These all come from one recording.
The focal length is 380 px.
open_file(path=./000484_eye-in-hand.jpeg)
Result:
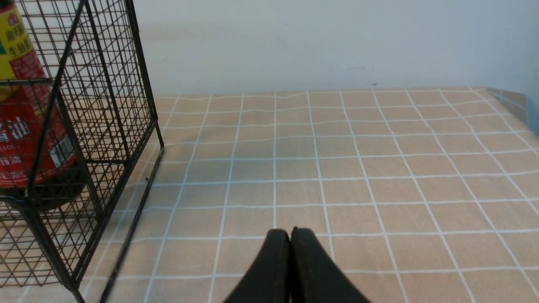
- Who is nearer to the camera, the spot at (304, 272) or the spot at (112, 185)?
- The spot at (304, 272)
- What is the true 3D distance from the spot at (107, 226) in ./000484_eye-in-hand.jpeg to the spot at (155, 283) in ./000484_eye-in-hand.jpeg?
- 3.6 in
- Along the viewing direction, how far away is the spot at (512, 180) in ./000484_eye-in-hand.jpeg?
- 15.8 in
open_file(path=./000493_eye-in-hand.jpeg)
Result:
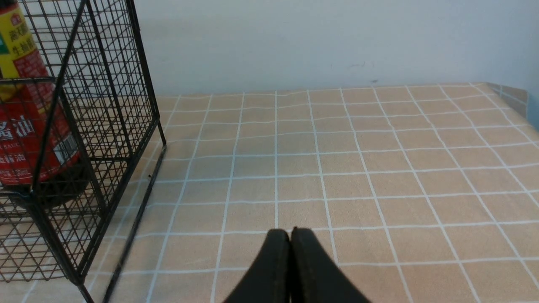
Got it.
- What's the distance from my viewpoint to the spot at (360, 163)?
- 17.0 in
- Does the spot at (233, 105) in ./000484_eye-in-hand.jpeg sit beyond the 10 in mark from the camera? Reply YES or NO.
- YES
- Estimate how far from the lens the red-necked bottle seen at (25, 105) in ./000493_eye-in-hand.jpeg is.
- 11.3 in
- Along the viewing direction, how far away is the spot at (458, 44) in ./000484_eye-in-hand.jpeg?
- 22.2 in
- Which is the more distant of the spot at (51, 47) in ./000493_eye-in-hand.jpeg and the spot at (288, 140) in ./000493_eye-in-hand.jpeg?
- The spot at (51, 47) in ./000493_eye-in-hand.jpeg
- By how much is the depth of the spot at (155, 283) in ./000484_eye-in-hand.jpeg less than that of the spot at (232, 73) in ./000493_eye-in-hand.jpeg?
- 11.4 in
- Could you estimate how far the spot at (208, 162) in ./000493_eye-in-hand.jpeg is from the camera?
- 17.6 in
